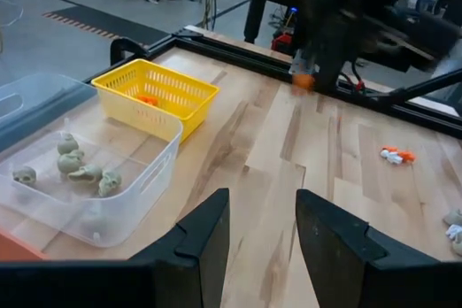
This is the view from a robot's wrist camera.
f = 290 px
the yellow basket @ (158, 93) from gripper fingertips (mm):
418
